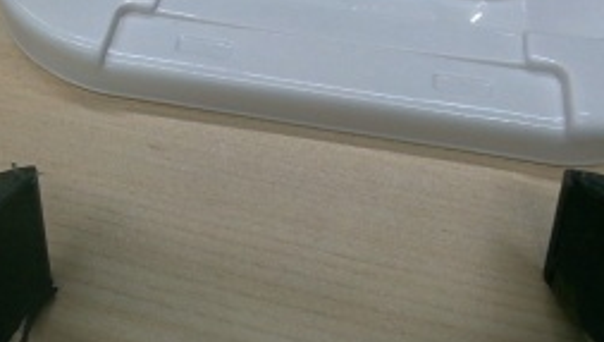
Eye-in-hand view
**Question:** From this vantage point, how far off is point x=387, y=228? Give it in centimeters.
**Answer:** 10.3 centimetres or so.

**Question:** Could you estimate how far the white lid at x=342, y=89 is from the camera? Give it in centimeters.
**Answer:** Estimated at 10.4 centimetres.

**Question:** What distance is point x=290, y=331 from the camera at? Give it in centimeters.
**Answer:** Close to 9.3 centimetres.

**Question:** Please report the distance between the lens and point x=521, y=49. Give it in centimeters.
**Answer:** Point x=521, y=49 sits about 11.1 centimetres away.

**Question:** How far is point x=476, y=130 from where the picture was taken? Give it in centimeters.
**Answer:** Estimated at 10.6 centimetres.

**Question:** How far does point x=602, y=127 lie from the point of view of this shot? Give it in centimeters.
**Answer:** About 10.4 centimetres.

